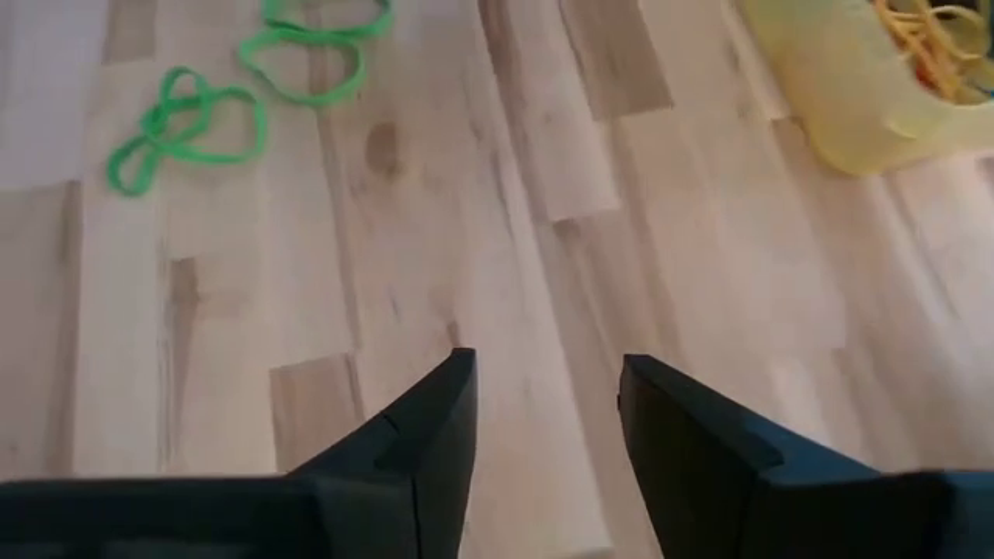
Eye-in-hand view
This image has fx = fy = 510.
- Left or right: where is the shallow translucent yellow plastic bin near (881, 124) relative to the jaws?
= right
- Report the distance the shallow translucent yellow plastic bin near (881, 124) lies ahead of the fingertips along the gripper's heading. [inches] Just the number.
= 4.7
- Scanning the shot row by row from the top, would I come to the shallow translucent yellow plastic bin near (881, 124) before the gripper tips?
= yes
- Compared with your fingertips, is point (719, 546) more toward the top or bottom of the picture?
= bottom
